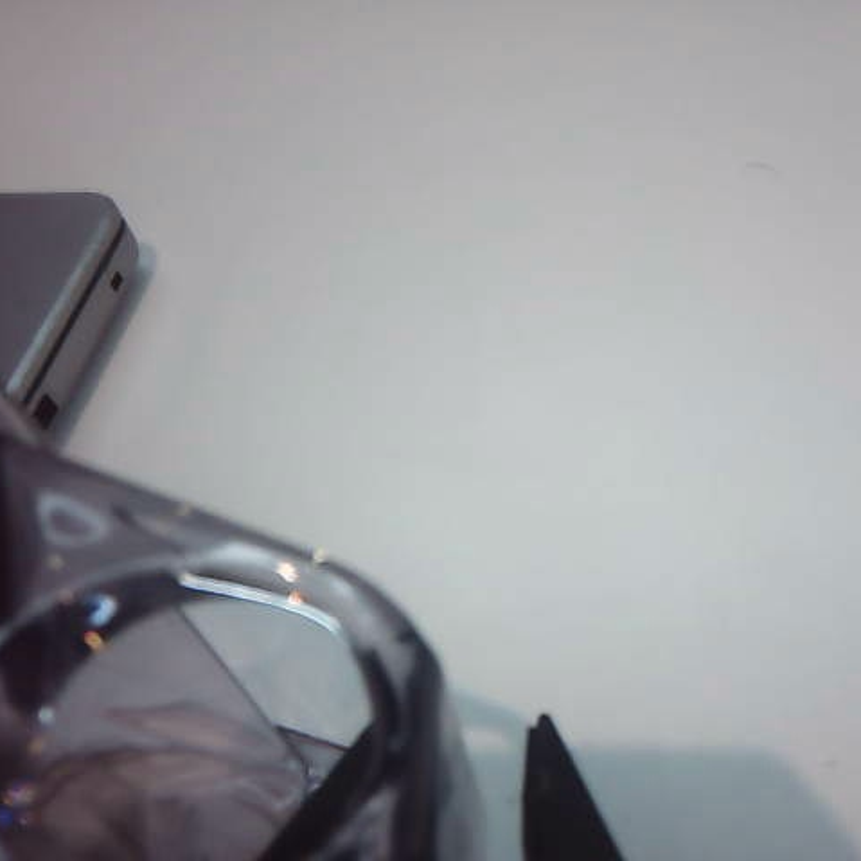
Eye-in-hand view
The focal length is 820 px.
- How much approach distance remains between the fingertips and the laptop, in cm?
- Approximately 13.1 cm.
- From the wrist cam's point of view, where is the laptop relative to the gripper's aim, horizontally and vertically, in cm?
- Left by 11.7 cm and up by 1.0 cm.
